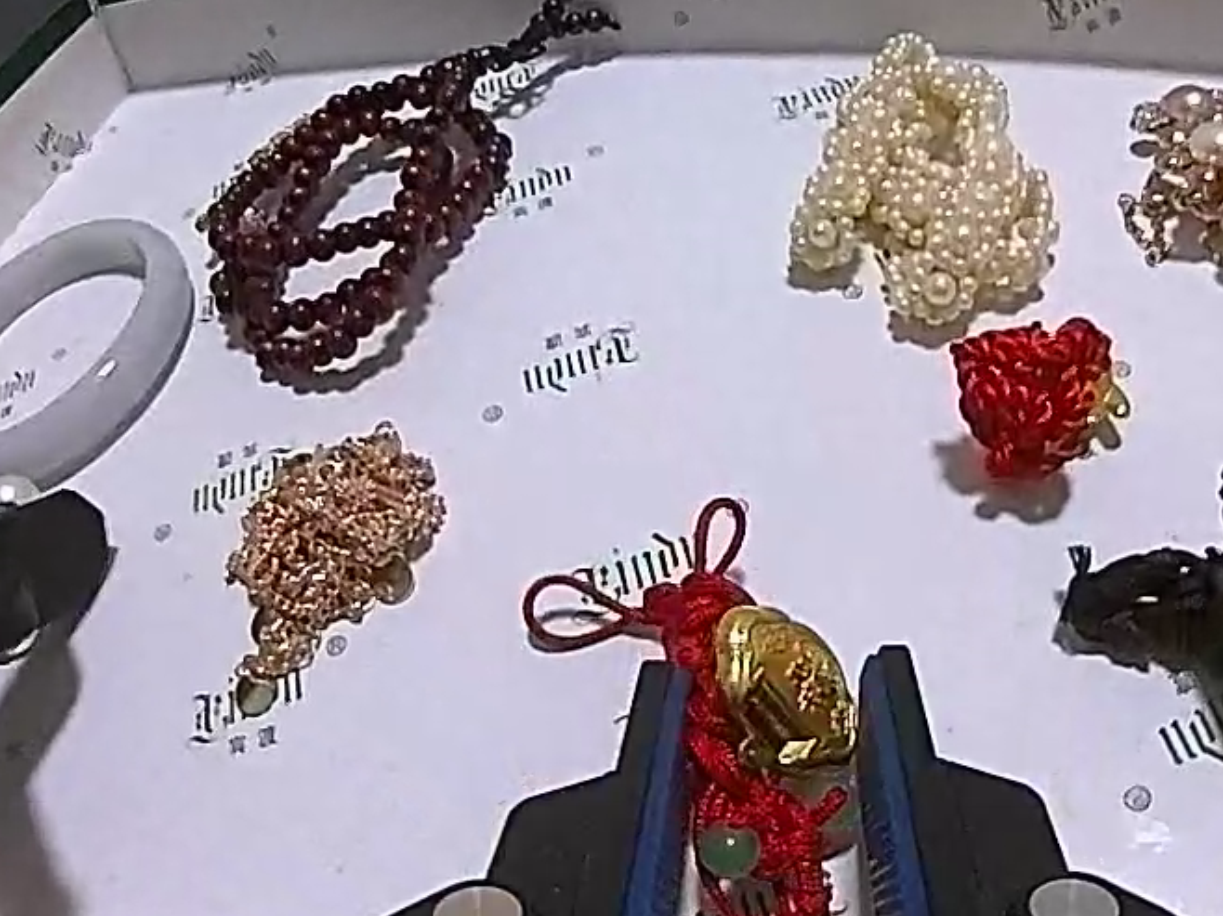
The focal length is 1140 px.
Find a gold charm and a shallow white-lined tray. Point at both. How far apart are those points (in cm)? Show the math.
Gold charm: pixel (785, 690), depth ≈ 12.2 cm
Shallow white-lined tray: pixel (610, 363), depth ≈ 17.6 cm
Offset across the image ≈ 4.6 cm
Depth offset = 17.6 - 12.2 = 5.4 cm
Straight-line distance = √(offset across the image² + depth offset²) = √(4.6² + 5.4²) = 7.1 cm
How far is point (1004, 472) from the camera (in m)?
0.145
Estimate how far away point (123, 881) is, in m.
0.126
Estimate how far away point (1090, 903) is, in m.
0.077
